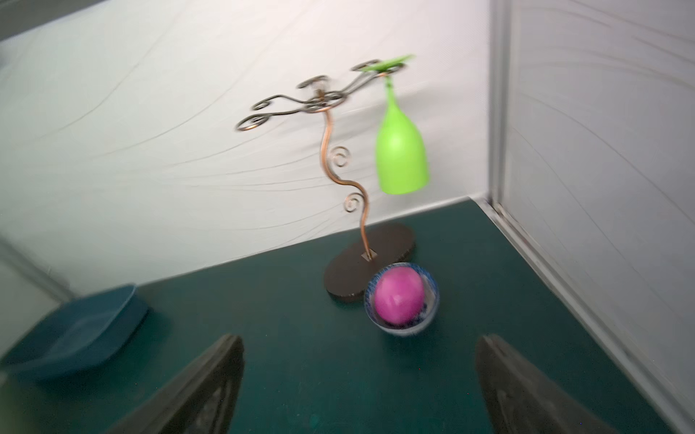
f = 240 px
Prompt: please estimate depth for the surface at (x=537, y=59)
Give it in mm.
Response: Approximately 394 millimetres.

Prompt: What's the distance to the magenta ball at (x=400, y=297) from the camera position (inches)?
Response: Approximately 14.2 inches.

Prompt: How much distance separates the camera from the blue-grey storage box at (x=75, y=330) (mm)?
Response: Approximately 601 millimetres.

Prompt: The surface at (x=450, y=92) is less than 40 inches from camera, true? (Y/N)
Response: Y.

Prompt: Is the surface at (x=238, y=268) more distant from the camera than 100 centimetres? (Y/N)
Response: N.

